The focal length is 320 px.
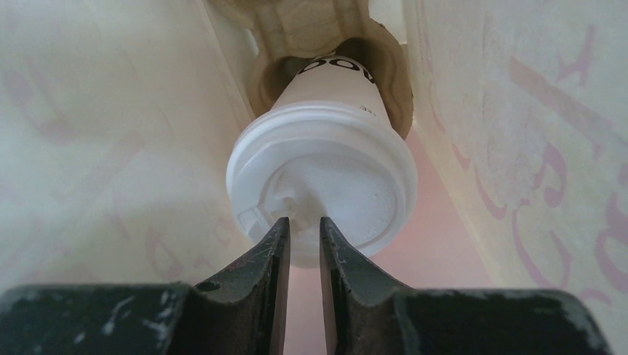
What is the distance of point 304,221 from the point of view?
0.543ft

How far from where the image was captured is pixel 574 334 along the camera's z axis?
0.100 feet

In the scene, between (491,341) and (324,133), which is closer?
(491,341)

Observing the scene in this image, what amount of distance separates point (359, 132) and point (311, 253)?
68 millimetres

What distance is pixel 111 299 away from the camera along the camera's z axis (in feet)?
0.11

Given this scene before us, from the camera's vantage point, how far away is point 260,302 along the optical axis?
63 mm

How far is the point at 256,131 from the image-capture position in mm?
148

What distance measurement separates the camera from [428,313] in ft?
0.10

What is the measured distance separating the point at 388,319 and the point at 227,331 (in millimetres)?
24

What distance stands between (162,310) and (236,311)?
0.01m

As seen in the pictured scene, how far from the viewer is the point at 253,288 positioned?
0.07 meters

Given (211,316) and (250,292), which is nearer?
(211,316)

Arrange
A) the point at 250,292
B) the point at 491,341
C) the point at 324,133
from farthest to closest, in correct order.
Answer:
the point at 324,133
the point at 250,292
the point at 491,341

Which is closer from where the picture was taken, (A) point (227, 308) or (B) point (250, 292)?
(A) point (227, 308)

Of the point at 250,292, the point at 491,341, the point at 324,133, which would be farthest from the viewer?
the point at 324,133

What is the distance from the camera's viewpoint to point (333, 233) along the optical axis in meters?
0.12

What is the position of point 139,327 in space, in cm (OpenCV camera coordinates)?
(-1.7, 1.4, 3.0)

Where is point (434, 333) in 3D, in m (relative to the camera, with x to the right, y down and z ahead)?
(0.012, 0.015, 0.030)

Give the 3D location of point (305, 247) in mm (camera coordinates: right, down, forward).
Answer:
(-5, 37, 167)

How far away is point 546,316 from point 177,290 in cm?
3.8

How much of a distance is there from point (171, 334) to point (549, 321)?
37 millimetres

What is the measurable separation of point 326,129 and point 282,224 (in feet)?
0.15

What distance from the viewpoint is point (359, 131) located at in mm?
143
